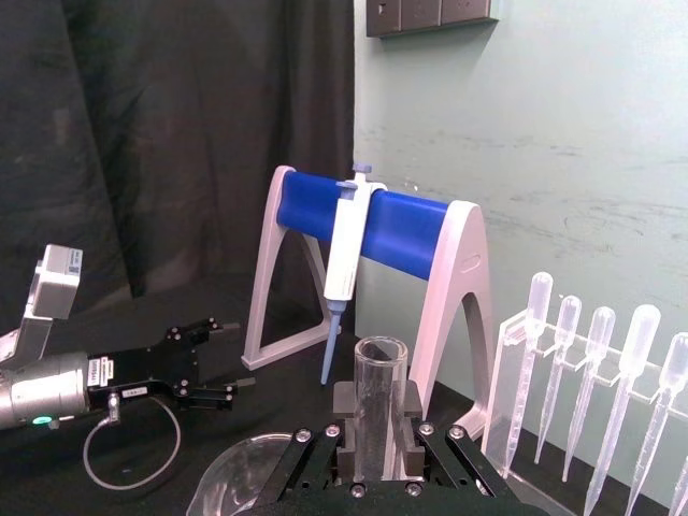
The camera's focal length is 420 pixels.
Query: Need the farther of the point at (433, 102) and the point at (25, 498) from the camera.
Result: point at (433, 102)
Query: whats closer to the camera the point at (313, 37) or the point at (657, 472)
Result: point at (657, 472)
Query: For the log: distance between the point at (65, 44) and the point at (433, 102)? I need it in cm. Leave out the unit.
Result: 61.8
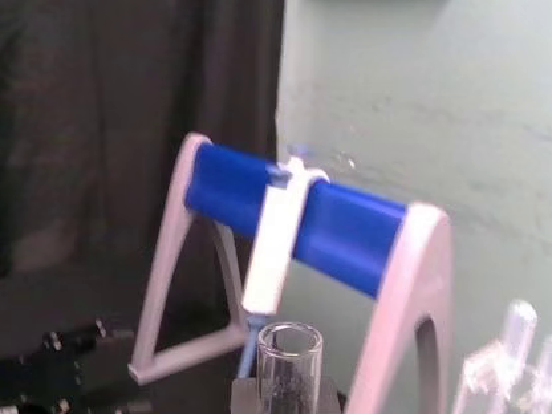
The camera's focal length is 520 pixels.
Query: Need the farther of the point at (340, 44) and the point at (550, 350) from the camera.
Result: point at (340, 44)
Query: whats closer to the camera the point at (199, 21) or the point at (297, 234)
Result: point at (297, 234)
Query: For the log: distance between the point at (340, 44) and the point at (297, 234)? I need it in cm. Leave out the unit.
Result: 53.6
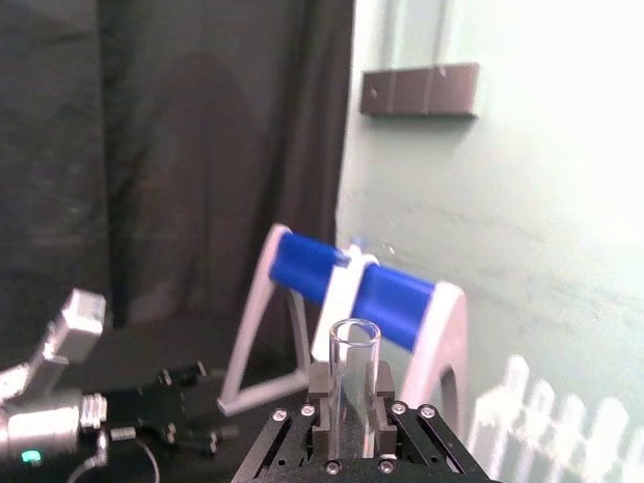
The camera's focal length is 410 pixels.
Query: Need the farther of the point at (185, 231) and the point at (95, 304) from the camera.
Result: point at (185, 231)
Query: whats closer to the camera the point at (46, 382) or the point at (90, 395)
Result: point at (46, 382)
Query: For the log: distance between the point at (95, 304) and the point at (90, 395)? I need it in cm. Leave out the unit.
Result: 14.0
